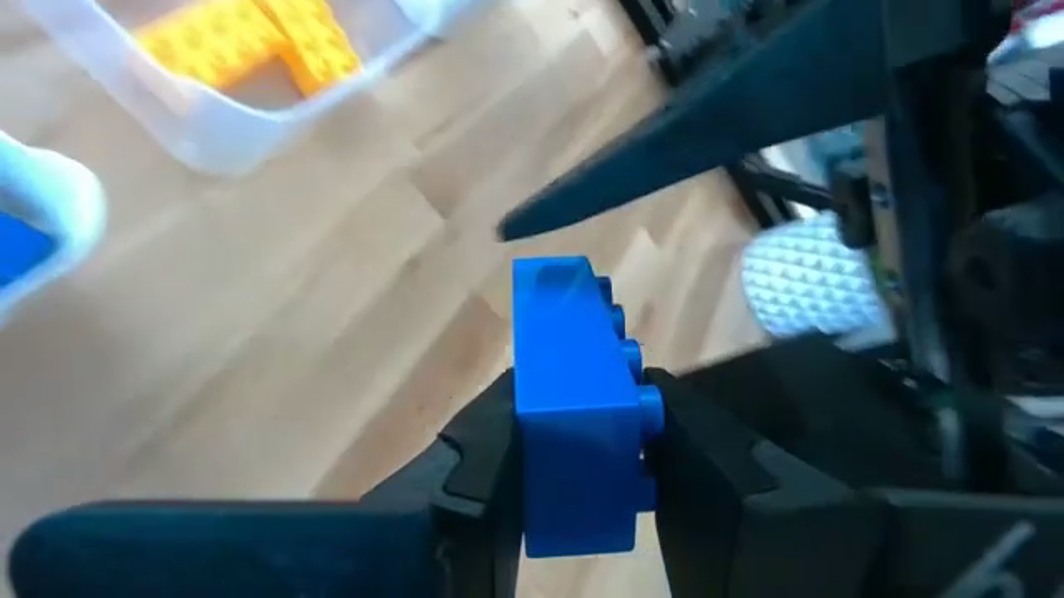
Is the list [the blue block at (589,414), the orange-yellow plastic brick at (216,40)] already sorted by image x from smallest to largest, with x growing rightward?
no
To widen the gap between the orange-yellow plastic brick at (216,40) and the blue block at (589,414) by moving only the orange-yellow plastic brick at (216,40), should it be shoved left or right in the image?
left
